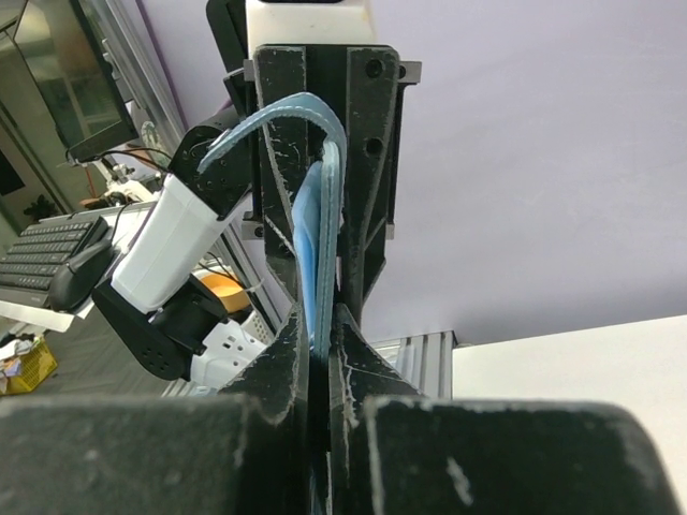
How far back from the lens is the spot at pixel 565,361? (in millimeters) Roughly 643 millimeters
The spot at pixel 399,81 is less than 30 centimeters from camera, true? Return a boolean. True
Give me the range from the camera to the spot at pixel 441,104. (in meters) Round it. Roughly 0.60 meters
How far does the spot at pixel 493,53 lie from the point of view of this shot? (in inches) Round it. Roughly 22 inches
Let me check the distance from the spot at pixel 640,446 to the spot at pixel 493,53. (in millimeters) Roughly 606 millimeters
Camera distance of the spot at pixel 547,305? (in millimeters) Roughly 718 millimeters
